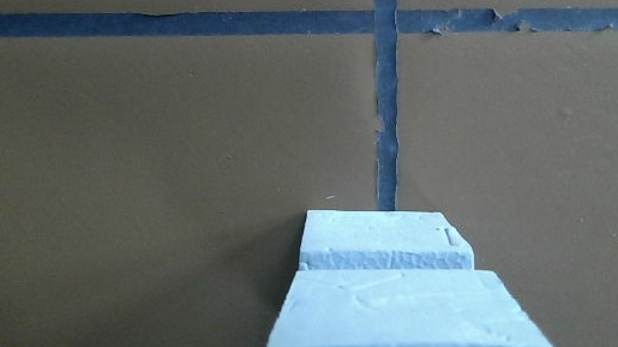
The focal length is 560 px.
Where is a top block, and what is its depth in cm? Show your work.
Position in the image: (341, 240)
Endpoints: (303, 240), (465, 240)
Span in the image = 465 - 303 = 162 px
Physical span: about 5.9 cm
Depth = focal length * physical span / span in the image = 560 * 5.9 / 162 = 20.4 cm
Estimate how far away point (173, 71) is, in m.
0.237
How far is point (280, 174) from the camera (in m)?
0.244
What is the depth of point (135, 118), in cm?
23.8
